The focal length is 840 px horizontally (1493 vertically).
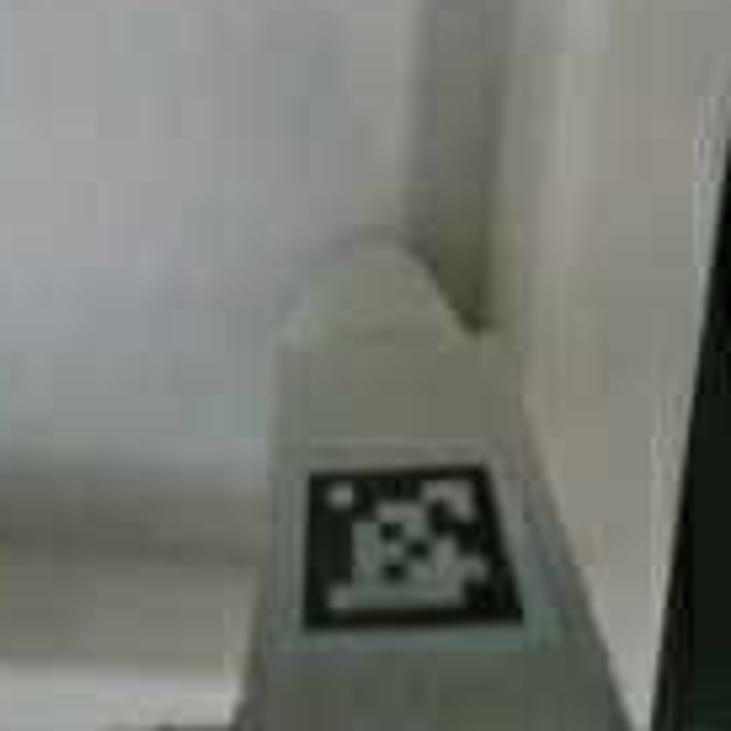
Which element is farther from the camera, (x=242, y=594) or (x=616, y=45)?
(x=242, y=594)

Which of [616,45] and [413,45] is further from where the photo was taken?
[413,45]

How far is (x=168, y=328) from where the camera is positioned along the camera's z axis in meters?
0.140

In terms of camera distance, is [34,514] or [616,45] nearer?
[616,45]

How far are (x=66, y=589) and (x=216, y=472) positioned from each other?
0.026m

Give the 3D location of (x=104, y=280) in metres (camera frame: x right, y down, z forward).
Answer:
(-0.042, -0.008, 0.137)

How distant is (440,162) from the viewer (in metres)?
0.143

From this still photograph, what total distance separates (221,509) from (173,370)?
1.6 centimetres

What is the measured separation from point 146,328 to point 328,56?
3.9cm

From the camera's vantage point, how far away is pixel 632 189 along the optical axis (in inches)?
4.80

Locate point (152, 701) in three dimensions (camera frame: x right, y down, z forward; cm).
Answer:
(-3.1, 2.7, 12.2)

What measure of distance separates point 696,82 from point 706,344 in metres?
0.045

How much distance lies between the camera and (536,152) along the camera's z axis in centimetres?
12.5

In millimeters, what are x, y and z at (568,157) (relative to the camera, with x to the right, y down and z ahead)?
(29, -17, 120)

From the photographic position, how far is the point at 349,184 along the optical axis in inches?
5.54

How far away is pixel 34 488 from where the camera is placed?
0.140m

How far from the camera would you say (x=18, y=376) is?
13.7cm

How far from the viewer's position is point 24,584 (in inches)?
5.25

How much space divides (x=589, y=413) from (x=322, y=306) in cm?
4.3

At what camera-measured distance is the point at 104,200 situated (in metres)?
0.135

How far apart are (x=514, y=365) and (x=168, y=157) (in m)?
0.058
